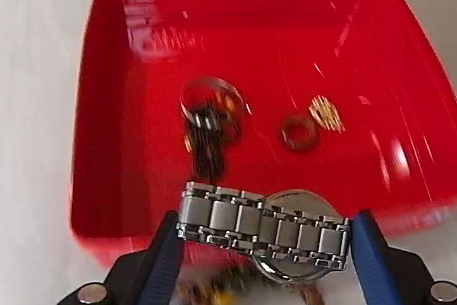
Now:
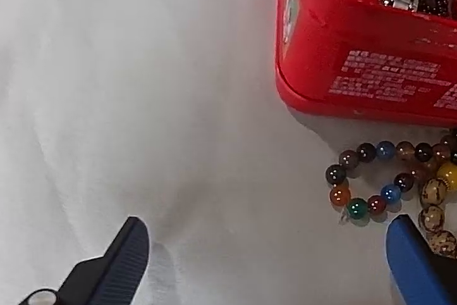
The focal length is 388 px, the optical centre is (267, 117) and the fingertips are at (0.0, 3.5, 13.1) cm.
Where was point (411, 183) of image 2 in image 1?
out of view
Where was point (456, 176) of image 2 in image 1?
[223, 302]
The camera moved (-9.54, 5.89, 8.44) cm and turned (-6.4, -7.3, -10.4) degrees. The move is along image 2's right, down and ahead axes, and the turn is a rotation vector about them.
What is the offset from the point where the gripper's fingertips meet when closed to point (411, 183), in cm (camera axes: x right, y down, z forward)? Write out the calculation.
Match in image 1: out of view, so can't triangulate
Estimated depth ~ 14.7 cm
Right of the camera ~ 5.8 cm
Down from the camera ~ 2.7 cm
Offset = (right, down, depth) - fingertips = (5.8, 2.7, 14.7) - (0.0, 3.5, 13.1) = (5.8, -0.8, 1.6) cm
Would the fingertips close on that exact spot? no
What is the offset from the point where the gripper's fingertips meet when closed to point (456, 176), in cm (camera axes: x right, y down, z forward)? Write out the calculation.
Match in image 1: (223, 302)
Lens distortion: too large to triangulate
Estimated depth ~ 14.6 cm
Right of the camera ~ 7.8 cm
Down from the camera ~ 2.5 cm
Offset = (right, down, depth) - fingertips = (7.8, 2.5, 14.6) - (0.0, 3.5, 13.1) = (7.8, -1.0, 1.5) cm
Would the fingertips close on that exact spot? no
